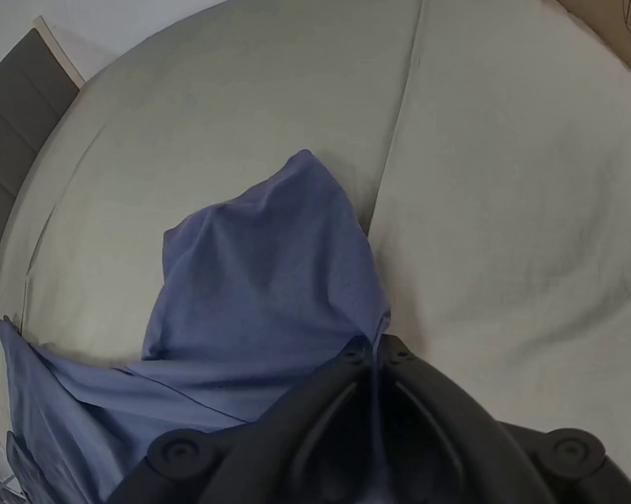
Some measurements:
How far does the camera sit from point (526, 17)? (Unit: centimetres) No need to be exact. Roughly 22 cm from the viewpoint.
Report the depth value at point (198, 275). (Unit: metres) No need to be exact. It's 0.16 m away.
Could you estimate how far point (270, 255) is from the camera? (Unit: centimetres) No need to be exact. I'd estimate 15 cm.
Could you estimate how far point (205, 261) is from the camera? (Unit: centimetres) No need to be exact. 16 cm.
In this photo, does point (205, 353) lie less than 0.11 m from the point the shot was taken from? No.
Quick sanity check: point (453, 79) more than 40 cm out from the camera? No.
